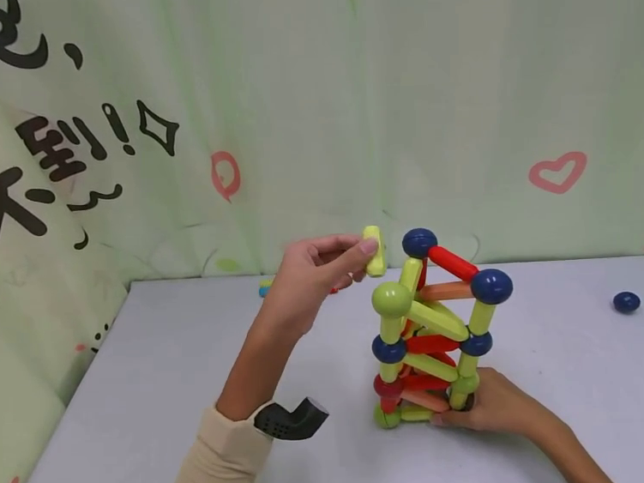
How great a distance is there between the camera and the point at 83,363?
2.190 ft

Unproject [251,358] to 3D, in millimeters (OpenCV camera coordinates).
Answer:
(-61, 112, 360)

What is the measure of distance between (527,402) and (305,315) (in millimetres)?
290

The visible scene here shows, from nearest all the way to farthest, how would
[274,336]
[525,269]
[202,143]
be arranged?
1. [274,336]
2. [202,143]
3. [525,269]

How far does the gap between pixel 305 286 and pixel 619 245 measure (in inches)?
25.71

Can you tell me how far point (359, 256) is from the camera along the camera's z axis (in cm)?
37.0

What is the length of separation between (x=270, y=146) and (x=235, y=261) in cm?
24.9

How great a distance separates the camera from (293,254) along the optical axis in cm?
38.9

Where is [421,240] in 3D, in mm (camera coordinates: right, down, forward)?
(98, -1, 409)

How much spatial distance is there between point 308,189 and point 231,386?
0.38 meters

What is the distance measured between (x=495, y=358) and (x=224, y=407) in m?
0.41

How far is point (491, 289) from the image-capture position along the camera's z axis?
1.169 feet

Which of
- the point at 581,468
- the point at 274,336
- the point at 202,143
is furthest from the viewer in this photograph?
the point at 202,143

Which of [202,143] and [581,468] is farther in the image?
[202,143]

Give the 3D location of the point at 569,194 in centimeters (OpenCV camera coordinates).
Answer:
(39.3, -8.2, 65.7)

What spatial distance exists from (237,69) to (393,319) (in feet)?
1.36

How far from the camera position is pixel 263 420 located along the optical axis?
371 millimetres

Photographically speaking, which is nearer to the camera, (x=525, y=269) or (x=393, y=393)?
(x=393, y=393)

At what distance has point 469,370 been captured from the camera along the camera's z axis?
0.45 m

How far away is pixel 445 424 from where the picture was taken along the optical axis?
19.70 inches

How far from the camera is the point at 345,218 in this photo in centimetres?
69.3

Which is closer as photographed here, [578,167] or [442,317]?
[442,317]

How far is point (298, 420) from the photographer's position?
36.4 cm
